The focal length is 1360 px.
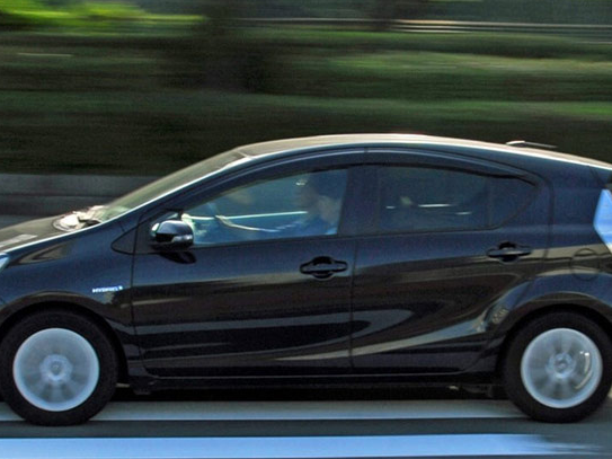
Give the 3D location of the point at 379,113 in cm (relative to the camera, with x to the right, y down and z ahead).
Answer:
(97, -154, 1820)

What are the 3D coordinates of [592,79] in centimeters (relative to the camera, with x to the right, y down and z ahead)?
(468, -245, 2244)

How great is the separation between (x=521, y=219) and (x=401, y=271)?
0.73 metres

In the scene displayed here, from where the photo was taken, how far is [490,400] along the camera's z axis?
780 centimetres

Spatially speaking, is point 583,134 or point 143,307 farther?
point 583,134

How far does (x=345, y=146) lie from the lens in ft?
24.0

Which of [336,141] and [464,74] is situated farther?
[464,74]

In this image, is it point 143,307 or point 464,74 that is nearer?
point 143,307

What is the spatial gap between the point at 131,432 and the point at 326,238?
142cm

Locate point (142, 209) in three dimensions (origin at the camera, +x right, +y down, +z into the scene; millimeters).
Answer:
(-849, -104, 7097)

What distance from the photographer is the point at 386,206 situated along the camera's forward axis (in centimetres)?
723

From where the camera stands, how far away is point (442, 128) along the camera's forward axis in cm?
1830

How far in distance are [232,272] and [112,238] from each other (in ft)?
2.13

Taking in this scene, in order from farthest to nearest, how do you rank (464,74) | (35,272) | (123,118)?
(464,74) > (123,118) > (35,272)

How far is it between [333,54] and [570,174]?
15502 millimetres

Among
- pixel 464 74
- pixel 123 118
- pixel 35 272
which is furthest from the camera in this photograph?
pixel 464 74

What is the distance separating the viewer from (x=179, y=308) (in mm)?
6986

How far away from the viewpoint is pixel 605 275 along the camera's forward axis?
285 inches

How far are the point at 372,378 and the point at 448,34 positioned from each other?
28.0 meters

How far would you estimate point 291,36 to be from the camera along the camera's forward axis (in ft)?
71.6

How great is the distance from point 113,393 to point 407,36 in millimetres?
25471

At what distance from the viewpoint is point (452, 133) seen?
60.9 ft

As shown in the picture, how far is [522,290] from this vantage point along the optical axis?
7.18m
